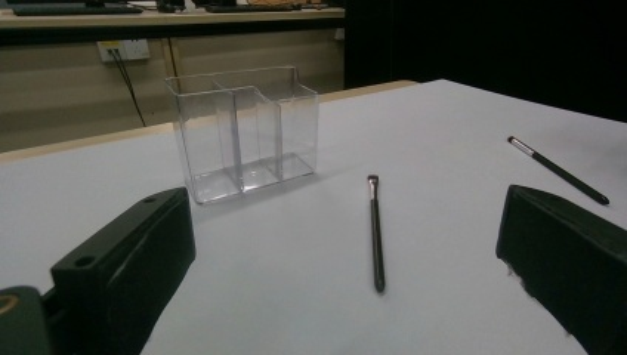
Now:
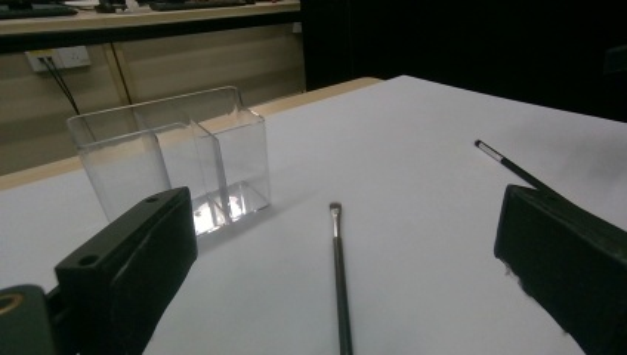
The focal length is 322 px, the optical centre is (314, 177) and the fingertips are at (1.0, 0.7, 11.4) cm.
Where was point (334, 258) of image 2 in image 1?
[371, 216]
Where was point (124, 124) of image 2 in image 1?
[206, 87]
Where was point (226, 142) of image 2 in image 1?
[287, 113]
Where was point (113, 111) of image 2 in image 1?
[199, 74]
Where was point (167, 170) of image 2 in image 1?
[238, 131]
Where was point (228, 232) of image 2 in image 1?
[278, 190]
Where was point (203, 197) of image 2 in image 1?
[256, 162]
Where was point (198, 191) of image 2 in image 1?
[252, 157]
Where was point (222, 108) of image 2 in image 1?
[281, 86]
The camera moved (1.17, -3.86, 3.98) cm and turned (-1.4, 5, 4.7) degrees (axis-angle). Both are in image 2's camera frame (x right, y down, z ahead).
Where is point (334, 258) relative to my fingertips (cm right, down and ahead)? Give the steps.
In image 1: (371, 216)
Lens distortion: small
With the camera's turn undone = (371, 216) rotated by (1.4, -5, -4.7) degrees = (345, 204)
Shift in y = 204 - 258 = -54 px
Pixels from centre = 204 - 177 = 27 px
Depth = (focal length · move down - pixels from centre · move ahead) / shift = (322 · (-3.86) - 27 · 3.98) / (-54) = (-1242.92 - 107.46) / (-54) = -1350.38 / (-54) = 25.0 cm
Right of the camera = (x - centre x) · depth / focal length = (334 - 314) · 25.0 / 322 = 1.6 cm
Down from the camera = (y - centre y) · depth / focal length = (258 - 177) · 25.0 / 322 = 6.3 cm
From the fingertips = (right, down, depth) - fingertips = (1.6, 6.3, 25.0) - (1.0, 0.7, 11.4) = (0.6, 5.6, 13.6) cm
Between the fingers? no
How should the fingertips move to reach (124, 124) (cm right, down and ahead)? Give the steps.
In image 1: (206, 87)
Lens distortion: small
With the camera's turn undone = (206, 87) rotated by (1.4, -5, -4.7) degrees = (165, 86)
Shift in x = 165 - 124 = 41 px
Pixels from centre = 165 - 314 = -149 px
Depth = (focal length · move right - pixels from centre · move ahead) / shift = (322 · 1.17 - (-149) · 3.98) / 41 = (376.74 - (-593.02)) / 41 = 969.76 / 41 = 23.7 cm
Right of the camera = (x - centre x) · depth / focal length = (124 - 314) · 23.7 / 322 = -14.0 cm
Down from the camera = (y - centre y) · depth / focal length = (124 - 177) · 23.7 / 322 = -3.9 cm
From the fingertips = (right, down, depth) - fingertips = (-14.0, -3.9, 23.7) - (1.0, 0.7, 11.4) = (-15.0, -4.6, 12.3) cm
Between the fingers? no
